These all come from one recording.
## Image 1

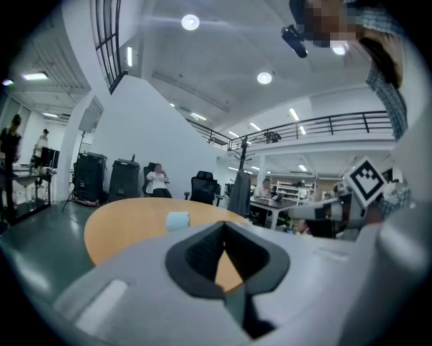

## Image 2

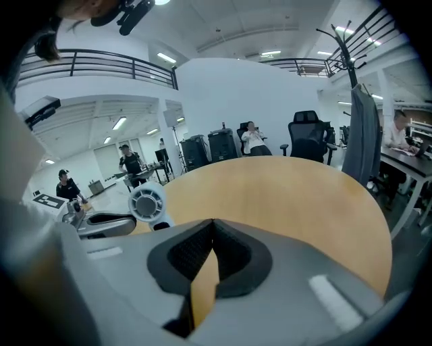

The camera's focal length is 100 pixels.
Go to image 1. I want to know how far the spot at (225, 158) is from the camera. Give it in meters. 4.52 m.
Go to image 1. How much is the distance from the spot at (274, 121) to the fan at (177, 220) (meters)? 5.63 m.
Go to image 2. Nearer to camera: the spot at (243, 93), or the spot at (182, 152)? The spot at (243, 93).
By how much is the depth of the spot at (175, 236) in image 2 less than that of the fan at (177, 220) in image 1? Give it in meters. 0.14 m.
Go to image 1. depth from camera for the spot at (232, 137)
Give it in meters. 6.06 m.
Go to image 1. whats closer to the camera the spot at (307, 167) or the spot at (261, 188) The spot at (261, 188).
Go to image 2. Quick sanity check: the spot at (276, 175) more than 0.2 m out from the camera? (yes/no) Yes.
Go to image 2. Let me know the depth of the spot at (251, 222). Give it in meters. 0.22 m.
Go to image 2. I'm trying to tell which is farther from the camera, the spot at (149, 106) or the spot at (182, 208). The spot at (149, 106).
